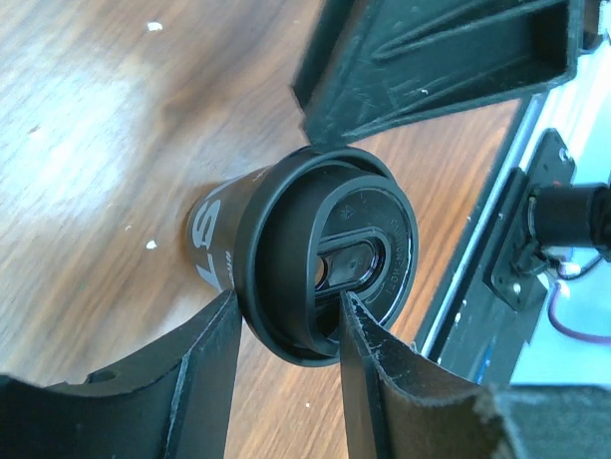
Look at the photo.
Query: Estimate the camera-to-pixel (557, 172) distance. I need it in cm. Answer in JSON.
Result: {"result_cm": 42.4}
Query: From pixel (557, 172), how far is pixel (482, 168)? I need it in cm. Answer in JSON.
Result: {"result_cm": 12.6}
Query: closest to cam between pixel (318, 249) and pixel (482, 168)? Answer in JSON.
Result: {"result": "pixel (318, 249)"}
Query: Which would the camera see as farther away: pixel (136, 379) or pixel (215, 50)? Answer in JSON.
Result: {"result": "pixel (215, 50)"}
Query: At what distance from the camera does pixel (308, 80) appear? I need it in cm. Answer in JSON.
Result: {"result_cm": 14.4}
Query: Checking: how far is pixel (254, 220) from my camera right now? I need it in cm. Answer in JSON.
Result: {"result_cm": 12.4}
